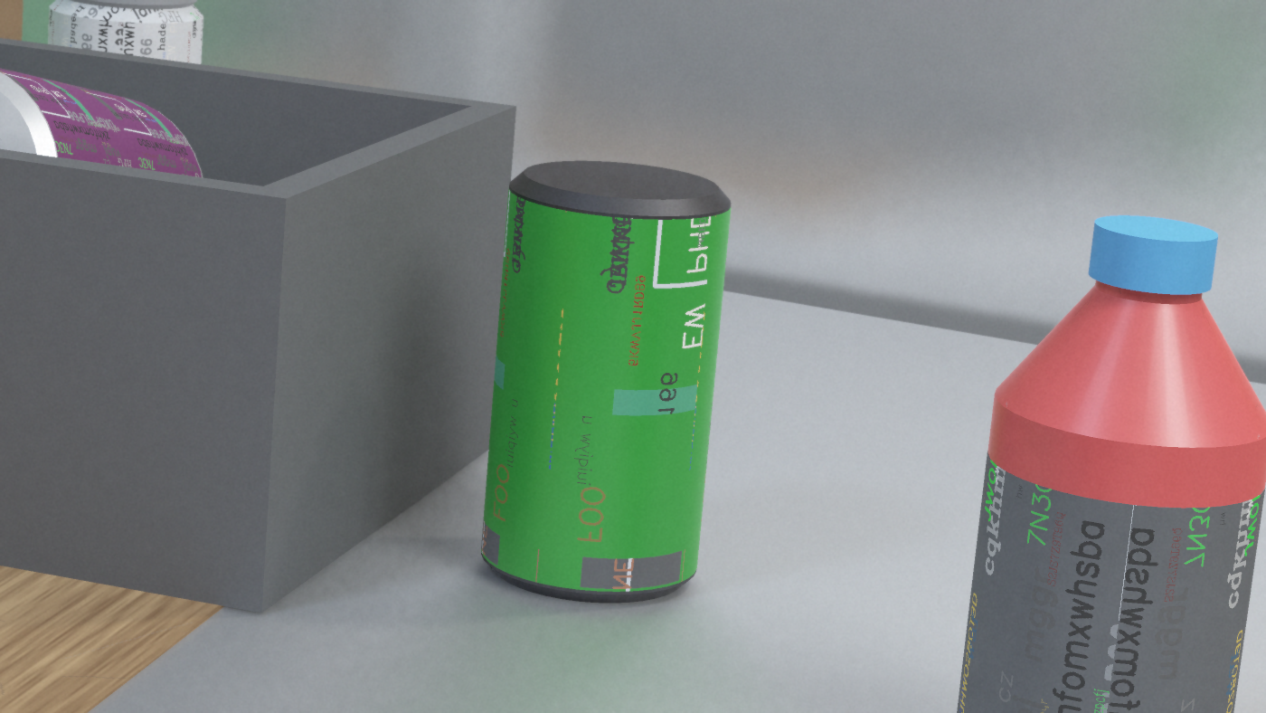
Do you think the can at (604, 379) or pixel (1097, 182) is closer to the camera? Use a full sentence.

Of the can at (604, 379) and pixel (1097, 182), the shallower in depth is the can at (604, 379).

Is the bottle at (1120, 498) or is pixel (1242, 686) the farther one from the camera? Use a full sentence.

In terms of distance to the camera, between the bottle at (1120, 498) and pixel (1242, 686) the larger belongs to pixel (1242, 686).

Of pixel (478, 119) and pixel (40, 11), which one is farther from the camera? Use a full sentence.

Of pixel (40, 11) and pixel (478, 119), the more distant from the viewpoint is pixel (40, 11).

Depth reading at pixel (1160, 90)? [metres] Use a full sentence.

Relative to the camera, pixel (1160, 90) sits at a depth of 1.259 m.

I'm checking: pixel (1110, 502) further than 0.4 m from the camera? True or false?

True.

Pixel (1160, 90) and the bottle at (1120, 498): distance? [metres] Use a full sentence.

The bottle at (1120, 498) lies at a distance from pixel (1160, 90) of about 0.572 m.

